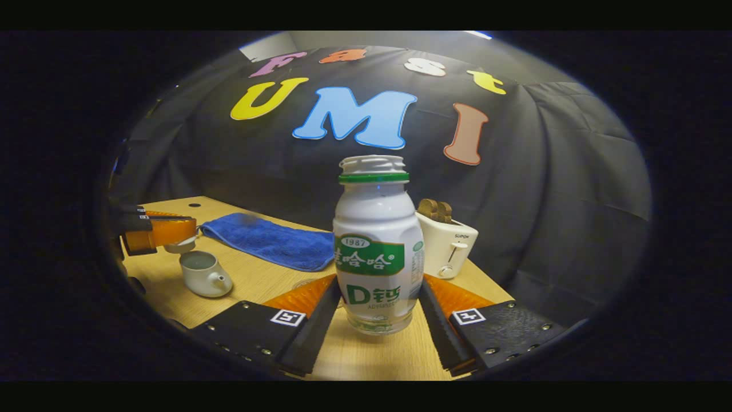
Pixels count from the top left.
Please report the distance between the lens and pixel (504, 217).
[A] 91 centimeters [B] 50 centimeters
B
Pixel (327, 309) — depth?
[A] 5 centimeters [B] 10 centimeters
B
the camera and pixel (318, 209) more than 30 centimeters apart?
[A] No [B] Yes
B
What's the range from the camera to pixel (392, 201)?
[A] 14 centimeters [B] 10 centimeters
B
